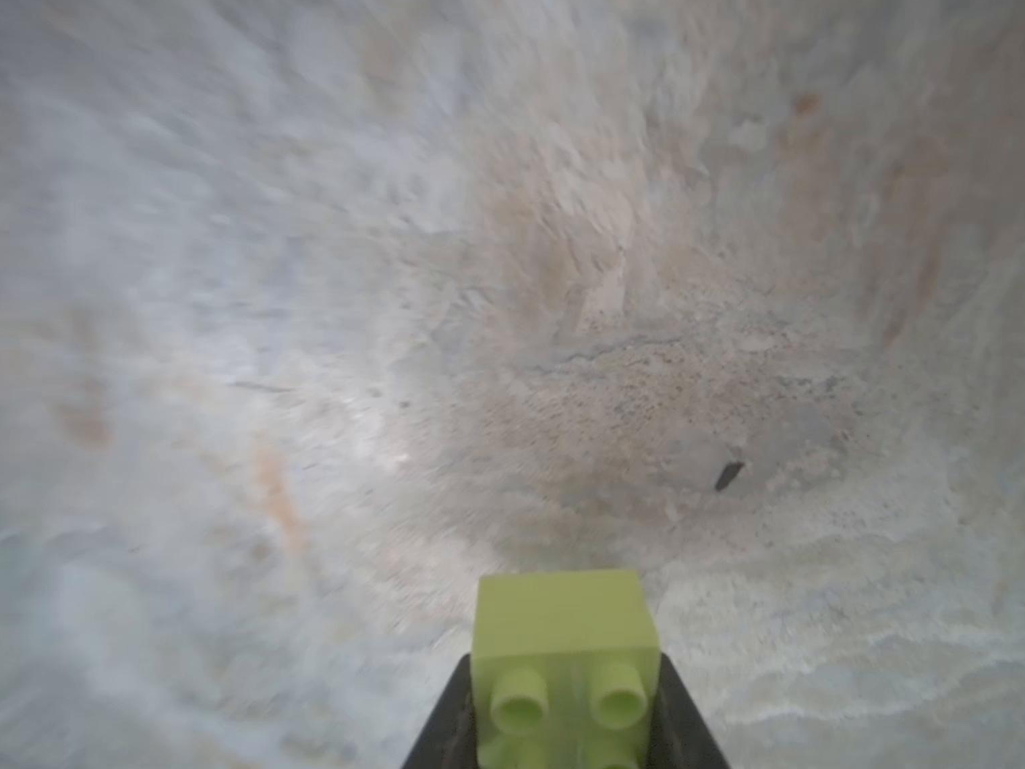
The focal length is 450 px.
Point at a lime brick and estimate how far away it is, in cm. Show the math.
Pixel: (564, 616)
Edge pixels: (473, 682), (657, 682)
Span in pixels = 657 - 473 = 184 px
True span ≈ 3.1 cm
Distance from the camera = focal length · true span / span in pixels = 450 · 3.1 / 184 = 7.6 cm
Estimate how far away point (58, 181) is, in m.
0.090
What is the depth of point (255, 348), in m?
0.103
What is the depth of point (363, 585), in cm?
12.5
